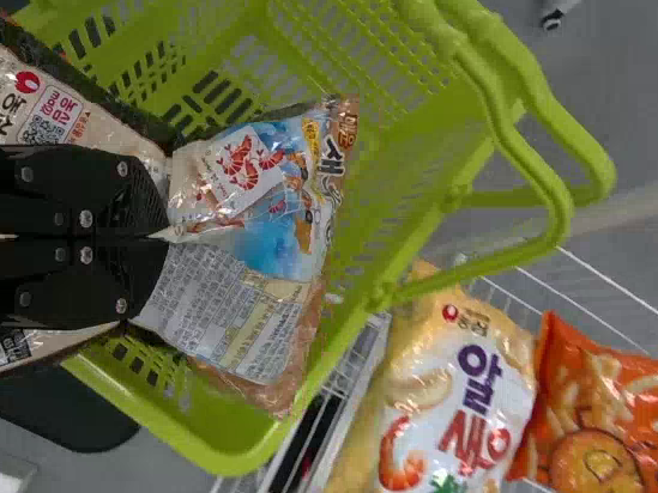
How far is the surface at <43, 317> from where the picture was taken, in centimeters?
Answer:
11.3 cm
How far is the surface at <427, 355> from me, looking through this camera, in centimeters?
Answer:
39.8 cm
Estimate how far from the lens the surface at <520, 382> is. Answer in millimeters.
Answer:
422 mm
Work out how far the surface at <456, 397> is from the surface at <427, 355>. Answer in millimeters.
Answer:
41 mm
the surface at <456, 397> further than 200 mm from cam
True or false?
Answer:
true
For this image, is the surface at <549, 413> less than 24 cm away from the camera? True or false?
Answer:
false
